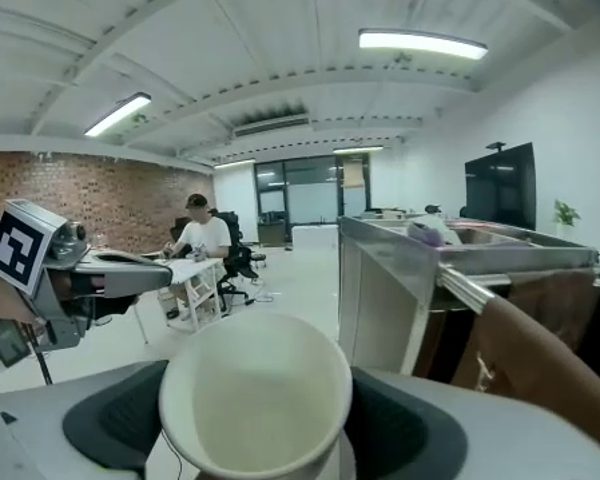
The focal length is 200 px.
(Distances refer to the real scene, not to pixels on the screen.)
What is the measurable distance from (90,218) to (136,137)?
5.314ft

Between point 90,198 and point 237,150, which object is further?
point 237,150

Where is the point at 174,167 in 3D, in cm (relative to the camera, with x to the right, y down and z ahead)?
(-292.2, -184.1, 419.9)

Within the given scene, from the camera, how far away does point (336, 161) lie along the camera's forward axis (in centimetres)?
548.6

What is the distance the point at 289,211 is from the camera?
19.067 feet

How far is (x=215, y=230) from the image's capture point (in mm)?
1946

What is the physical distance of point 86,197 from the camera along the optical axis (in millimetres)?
1996

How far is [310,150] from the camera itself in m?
5.444

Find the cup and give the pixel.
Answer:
(257, 400)

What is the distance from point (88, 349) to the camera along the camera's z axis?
1135 millimetres

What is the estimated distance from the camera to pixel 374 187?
549.6 cm

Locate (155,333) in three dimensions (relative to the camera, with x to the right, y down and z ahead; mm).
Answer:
(-1464, 952, 1596)

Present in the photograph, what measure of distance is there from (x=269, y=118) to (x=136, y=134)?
7.886 feet

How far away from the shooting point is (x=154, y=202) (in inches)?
138.75

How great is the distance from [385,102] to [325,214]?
125.12 inches

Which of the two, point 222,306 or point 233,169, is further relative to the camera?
point 233,169

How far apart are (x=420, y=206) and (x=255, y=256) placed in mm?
3753

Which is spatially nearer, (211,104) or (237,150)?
(211,104)
